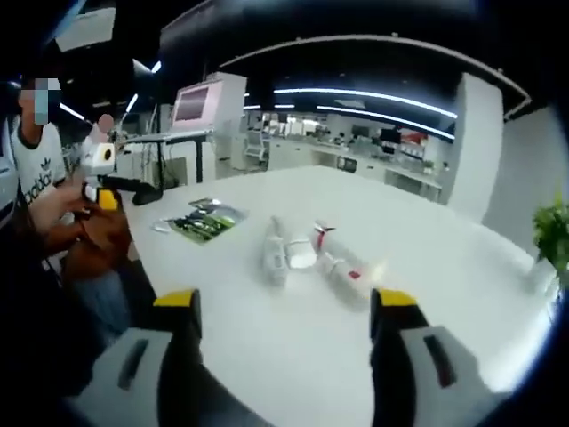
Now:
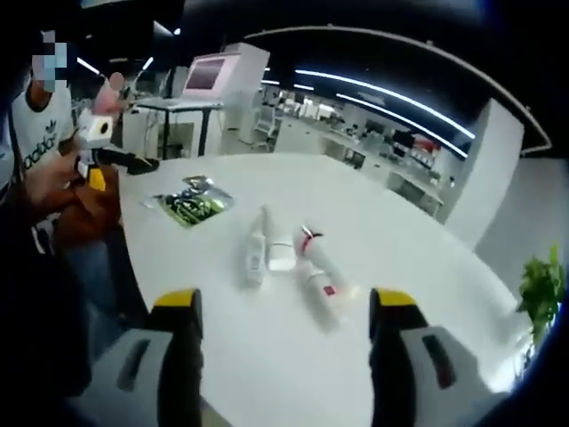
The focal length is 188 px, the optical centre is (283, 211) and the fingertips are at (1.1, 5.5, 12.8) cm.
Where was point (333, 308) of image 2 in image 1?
[361, 290]
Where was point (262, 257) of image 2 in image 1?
[283, 256]
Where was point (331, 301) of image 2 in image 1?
[357, 283]
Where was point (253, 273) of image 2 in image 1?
[278, 270]
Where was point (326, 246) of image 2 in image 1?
[340, 238]
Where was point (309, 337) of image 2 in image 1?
[339, 321]
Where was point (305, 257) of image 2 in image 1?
[323, 251]
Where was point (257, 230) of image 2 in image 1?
[272, 235]
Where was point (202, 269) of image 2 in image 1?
[224, 277]
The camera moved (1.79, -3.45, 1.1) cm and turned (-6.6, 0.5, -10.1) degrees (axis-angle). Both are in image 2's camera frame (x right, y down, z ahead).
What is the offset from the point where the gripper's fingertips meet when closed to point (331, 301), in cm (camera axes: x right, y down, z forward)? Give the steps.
Match in image 1: (357, 283)
Lens distortion: large, but it has little effect on this depth
Without the rotation = (357, 283) rotated by (6.6, -0.5, 10.1) degrees = (341, 270)
Disparity in y = 270 - 301 = -31 px
Pixels from centre = 270 - 211 = 59 px
Depth = (focal length * move down - pixels from centre * move ahead) / disparity = (188 * (-3.45) - 59 * 1.1) / (-31) = (-648.6 - 64.9) / (-31) = -713.5 / (-31) = 23.0 cm
Right of the camera ~ 6.6 cm
Down from the camera ~ 12.3 cm
From the fingertips = (right, down, depth) - fingertips = (6.6, 12.3, 23.0) - (1.1, 5.5, 12.8) = (5.5, 6.8, 10.2) cm
Between the fingers? no
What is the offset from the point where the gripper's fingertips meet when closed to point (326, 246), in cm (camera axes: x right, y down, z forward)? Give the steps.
Match in image 1: (340, 238)
Lens distortion: small
Without the rotation = (340, 238) rotated by (6.6, -0.5, 10.1) degrees = (334, 225)
Disparity in y = 225 - 246 = -21 px
Pixels from centre = 225 - 211 = 14 px
Depth = (focal length * move down - pixels from centre * move ahead) / disparity = (188 * (-3.45) - 14 * 1.1) / (-21) = (-648.6 - 15.4) / (-21) = -664 / (-21) = 31.6 cm
Right of the camera ~ 7.5 cm
Down from the camera ~ 6.2 cm
From the fingertips = (right, down, depth) - fingertips = (7.5, 6.2, 31.6) - (1.1, 5.5, 12.8) = (6.4, 0.7, 18.8) cm
Between the fingers? no
